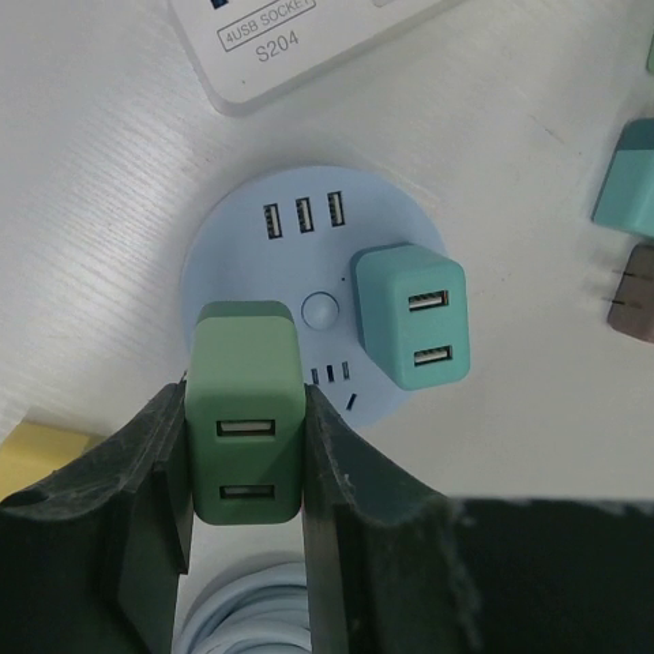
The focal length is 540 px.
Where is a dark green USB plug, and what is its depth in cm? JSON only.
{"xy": [239, 368], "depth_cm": 11.5}
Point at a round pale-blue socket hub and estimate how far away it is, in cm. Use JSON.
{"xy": [252, 258], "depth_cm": 19.6}
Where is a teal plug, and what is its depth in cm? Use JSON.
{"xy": [414, 312], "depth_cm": 16.1}
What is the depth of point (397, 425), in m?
0.256
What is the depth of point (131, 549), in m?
0.062
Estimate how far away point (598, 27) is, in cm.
21.4
